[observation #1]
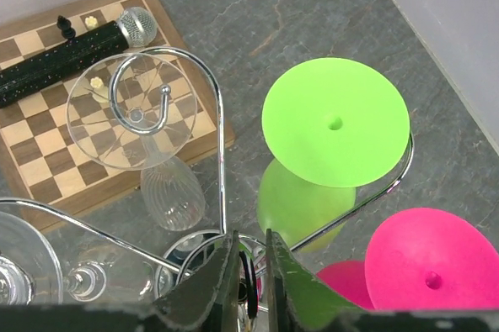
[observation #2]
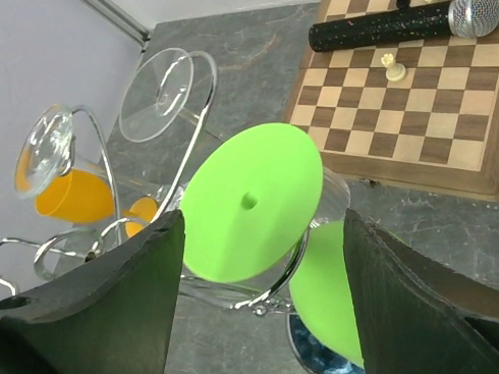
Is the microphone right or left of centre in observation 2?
right
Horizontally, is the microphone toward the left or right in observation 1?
left
